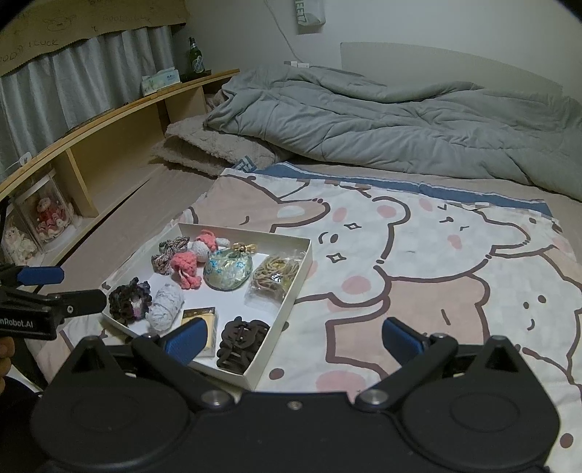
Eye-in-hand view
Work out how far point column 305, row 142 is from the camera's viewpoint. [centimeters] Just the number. 79.4
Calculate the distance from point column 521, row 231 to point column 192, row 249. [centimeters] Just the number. 71.3
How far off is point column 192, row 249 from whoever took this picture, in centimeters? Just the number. 48.9
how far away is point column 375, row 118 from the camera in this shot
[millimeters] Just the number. 825
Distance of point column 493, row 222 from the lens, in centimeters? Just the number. 49.8
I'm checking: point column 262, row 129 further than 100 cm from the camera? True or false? false
